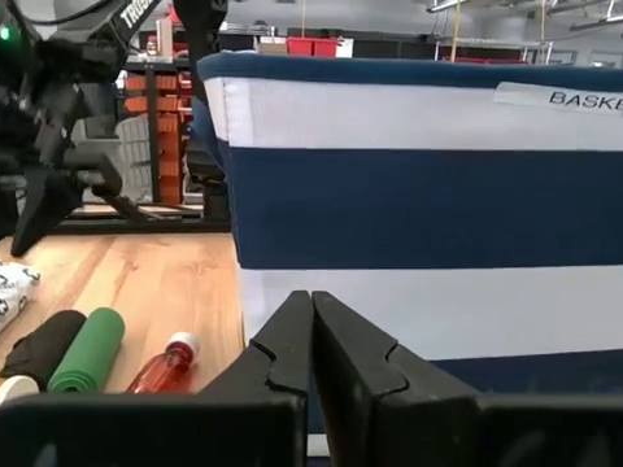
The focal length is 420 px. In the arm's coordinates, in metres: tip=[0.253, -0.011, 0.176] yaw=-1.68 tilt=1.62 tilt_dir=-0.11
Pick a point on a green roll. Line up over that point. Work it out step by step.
Green roll: pixel (81, 375)
Going straight down, the gripper lands: below the picture
Error right in the picture ≈ -0.153 m
Error up in the picture ≈ 0.177 m
Picture right, in the arm's axes = (cos(yaw), sin(yaw)) = (cos(-1.68), sin(-1.68)) = (-0.109, -0.994)
Picture up, in the arm's axes = (-sin(yaw), cos(yaw)) = (0.994, -0.109)
Move = error right × picture right + error up × picture up = -0.153 × (-0.109, -0.994) + 0.177 × (0.994, -0.109) = (0.193, 0.133) m
New position = tip + move = (0.253, -0.011) + (0.193, 0.133) = (0.446, 0.122) m
Distance to move = √(0.193² + 0.133²) = 0.234 m
Lined up to begin with (within 0.02 m)? 0.234 ≥ 0.02, so no
